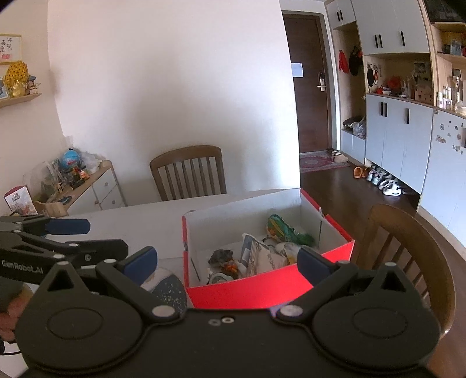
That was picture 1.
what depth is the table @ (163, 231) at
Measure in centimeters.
60.8cm
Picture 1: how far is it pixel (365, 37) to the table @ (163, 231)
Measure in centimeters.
258.7cm
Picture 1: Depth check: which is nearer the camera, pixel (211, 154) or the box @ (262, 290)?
the box @ (262, 290)
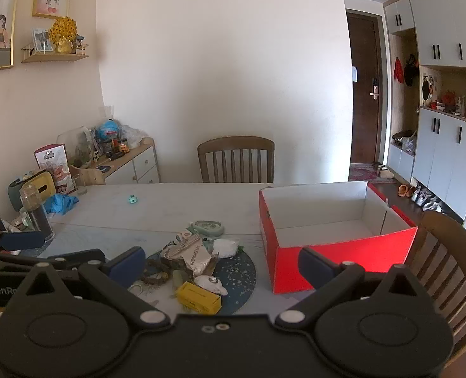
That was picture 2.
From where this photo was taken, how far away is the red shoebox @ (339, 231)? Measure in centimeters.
52.2cm
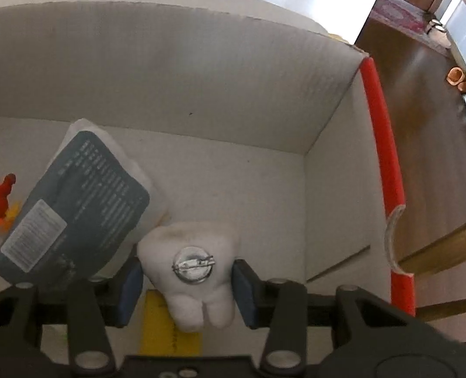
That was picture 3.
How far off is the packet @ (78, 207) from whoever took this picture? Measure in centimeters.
14.7cm
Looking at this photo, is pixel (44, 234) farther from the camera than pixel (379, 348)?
yes
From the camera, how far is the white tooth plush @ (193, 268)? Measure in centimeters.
13.4cm
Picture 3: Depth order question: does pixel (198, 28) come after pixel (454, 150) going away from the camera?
no
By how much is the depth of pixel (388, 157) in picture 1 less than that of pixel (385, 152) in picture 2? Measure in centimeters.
90.4cm
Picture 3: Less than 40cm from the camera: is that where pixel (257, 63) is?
yes
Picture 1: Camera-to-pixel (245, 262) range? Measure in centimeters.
37.4cm
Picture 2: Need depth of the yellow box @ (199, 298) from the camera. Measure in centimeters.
34.5cm
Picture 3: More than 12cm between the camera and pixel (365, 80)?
yes
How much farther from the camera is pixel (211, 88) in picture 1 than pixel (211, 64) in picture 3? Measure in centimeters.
99.8cm
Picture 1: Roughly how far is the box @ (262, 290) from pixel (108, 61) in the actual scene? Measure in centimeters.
148.8cm
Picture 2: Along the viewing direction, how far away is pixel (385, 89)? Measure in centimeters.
239.0cm
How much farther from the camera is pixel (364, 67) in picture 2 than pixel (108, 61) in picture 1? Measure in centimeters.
139.1cm
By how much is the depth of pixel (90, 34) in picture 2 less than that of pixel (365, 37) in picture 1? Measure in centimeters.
33.9cm
